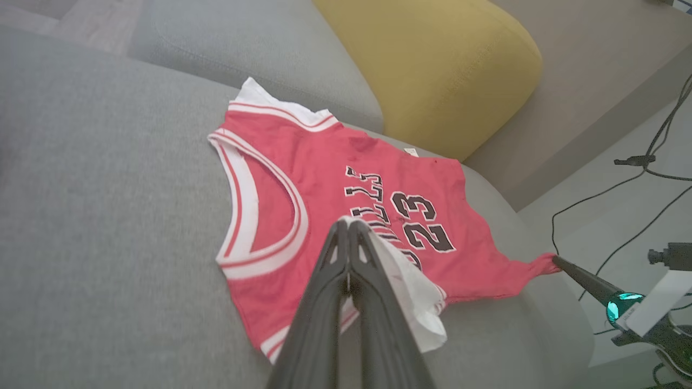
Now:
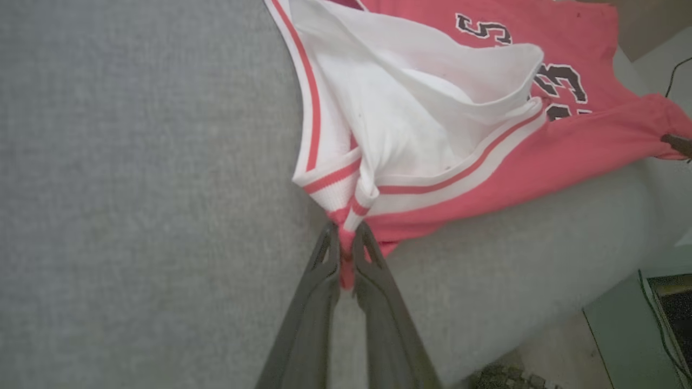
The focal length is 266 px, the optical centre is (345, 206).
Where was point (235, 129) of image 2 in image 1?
[180, 353]
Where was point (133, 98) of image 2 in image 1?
[105, 335]
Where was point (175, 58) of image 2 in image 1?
[144, 296]
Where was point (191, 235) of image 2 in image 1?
out of view
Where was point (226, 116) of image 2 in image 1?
[174, 342]
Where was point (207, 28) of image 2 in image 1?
[172, 267]
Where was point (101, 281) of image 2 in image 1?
out of view
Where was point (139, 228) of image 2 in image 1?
out of view
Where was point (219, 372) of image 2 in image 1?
out of view
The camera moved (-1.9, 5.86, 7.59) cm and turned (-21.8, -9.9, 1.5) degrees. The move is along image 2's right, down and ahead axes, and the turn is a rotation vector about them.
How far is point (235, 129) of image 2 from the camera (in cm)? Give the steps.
Same point in image 1: (180, 353)
Lens distortion: small
Corrected for the turn = (180, 353) rotated by (21.8, 9.9, -1.5) degrees = (255, 236)
Parallax in y = 236 - 129 = 107 px
Pixels from centre = 236 - 206 = 30 px
Depth = (focal length × move down - pixels from centre × move ahead) / parallax = (266 × 5.86 - 30 × 7.59) / 107 = (1558.76 - 227.7) / 107 = 1331.06 / 107 = 12.4 cm
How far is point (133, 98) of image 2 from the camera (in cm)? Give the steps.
Same point in image 1: (105, 335)
Lens distortion: too large to triangulate
Estimated depth ≈ 10.6 cm
